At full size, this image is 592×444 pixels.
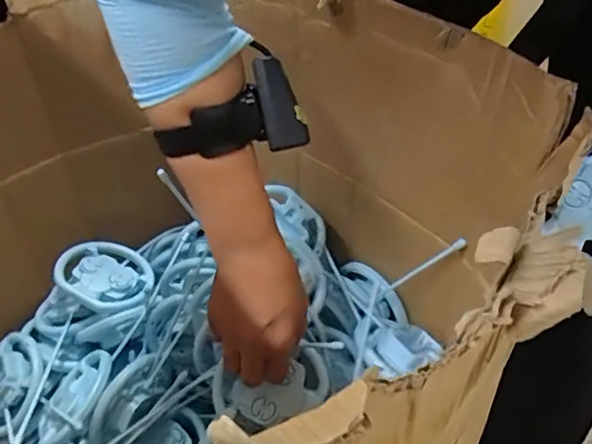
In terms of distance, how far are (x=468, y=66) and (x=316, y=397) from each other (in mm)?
315

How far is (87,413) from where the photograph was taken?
524mm

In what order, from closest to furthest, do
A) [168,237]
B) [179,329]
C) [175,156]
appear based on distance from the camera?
1. [175,156]
2. [179,329]
3. [168,237]

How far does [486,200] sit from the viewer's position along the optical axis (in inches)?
16.53

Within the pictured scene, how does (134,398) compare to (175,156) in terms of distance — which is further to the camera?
(134,398)

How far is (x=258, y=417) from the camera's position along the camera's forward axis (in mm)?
514

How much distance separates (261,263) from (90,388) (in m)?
0.24

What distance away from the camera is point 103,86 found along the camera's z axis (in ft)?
1.98

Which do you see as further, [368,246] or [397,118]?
[368,246]

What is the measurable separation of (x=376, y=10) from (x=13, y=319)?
516mm

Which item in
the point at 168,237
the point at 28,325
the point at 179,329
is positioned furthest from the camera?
the point at 168,237

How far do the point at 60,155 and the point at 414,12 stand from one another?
41.0 cm

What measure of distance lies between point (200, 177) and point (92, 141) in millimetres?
273

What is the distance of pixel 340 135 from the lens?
0.54 meters

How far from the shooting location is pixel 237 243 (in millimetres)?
434

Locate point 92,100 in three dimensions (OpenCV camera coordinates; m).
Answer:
(-0.218, -0.130, 0.608)

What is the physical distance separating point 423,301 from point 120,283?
1.076 ft

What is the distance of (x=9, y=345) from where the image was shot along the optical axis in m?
0.62

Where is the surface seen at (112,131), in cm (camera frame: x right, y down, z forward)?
(-20.7, -10.3, 64.1)

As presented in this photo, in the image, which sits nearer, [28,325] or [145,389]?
[145,389]

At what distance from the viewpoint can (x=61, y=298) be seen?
64.4cm

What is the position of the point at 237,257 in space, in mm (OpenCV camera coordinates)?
(-45, 27, 436)

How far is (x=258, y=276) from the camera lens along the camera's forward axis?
1.435ft
